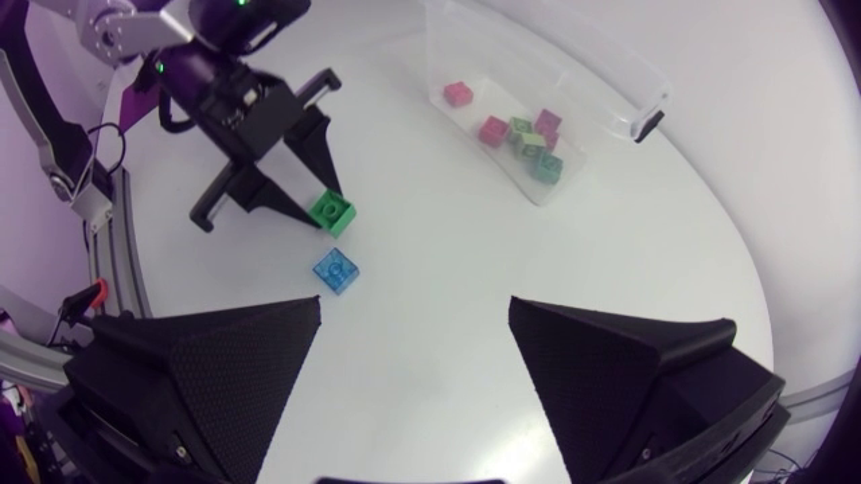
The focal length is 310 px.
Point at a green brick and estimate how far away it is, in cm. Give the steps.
Pixel: (331, 210)
Edges: (320, 226), (344, 199)
Span in pixels = sqrt((344 - 320)^2 + (226 - 199)^2) = 36 px
Actual span: about 3.4 cm
Distance = focal length * actual span / span in pixels = 310 * 3.4 / 36 = 29.3 cm
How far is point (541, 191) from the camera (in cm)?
32.9
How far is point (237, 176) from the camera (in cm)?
19.5
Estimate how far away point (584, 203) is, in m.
0.360
